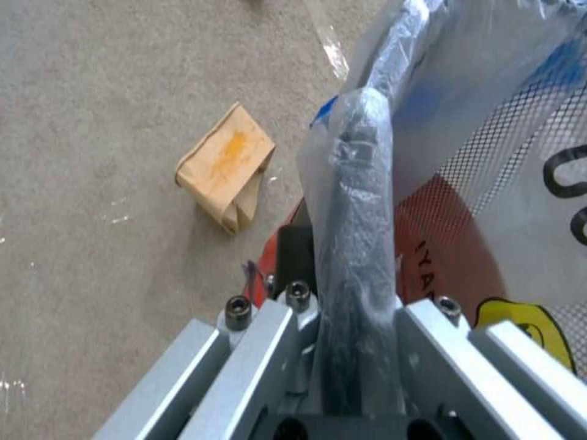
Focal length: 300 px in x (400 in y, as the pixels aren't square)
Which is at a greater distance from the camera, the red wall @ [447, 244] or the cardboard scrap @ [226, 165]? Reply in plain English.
Comparing the red wall @ [447, 244] with the cardboard scrap @ [226, 165], the object at greater depth is the cardboard scrap.

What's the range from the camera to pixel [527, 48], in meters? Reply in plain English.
The camera sees pixel [527, 48] at a depth of 0.144 meters.

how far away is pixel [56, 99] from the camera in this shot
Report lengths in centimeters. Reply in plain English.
From the lens, pixel [56, 99] is about 46.1 centimeters away.

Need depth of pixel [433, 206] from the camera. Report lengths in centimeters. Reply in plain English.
The distance between the lens and pixel [433, 206] is 20.7 centimeters.

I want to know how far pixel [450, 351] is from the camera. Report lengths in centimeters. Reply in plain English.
In camera coordinates, pixel [450, 351] has a depth of 7.3 centimeters.

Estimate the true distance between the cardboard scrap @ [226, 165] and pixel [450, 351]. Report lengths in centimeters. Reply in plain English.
The vector from the cardboard scrap @ [226, 165] to pixel [450, 351] has a length of 36.8 centimeters.

